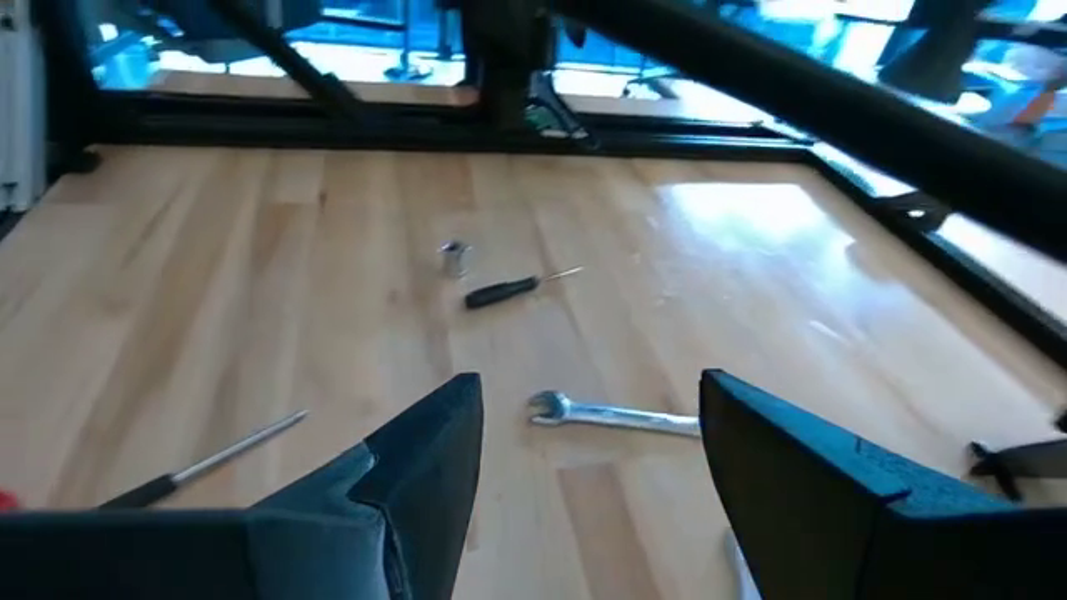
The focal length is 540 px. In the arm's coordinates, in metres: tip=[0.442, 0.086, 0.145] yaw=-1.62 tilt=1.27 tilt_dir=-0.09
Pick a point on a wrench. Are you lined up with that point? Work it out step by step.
Wrench: at (612, 414)
Going straight down, the gripper lands: below the image
Error right in the image ≈ 0.047 m
Error up in the image ≈ 0.125 m
Image right, in the arm's axes = (cos(yaw), sin(yaw)) = (cos(-1.62), sin(-1.62)) = (-0.049, -0.999)
Image up, in the arm's axes = (-sin(yaw), cos(yaw)) = (0.999, -0.049)
Move = error right · image right + error up · image up = 0.047 · (-0.049, -0.999) + 0.125 · (0.999, -0.049) = (0.123, -0.053) m
New position = tip + move = (0.442, 0.086) + (0.123, -0.053) = (0.565, 0.033) m
Distance to move = √(0.123² + (-0.053)²) = 0.134 m
Lined up (within 0.02 m)? 0.134 ≥ 0.02, so no
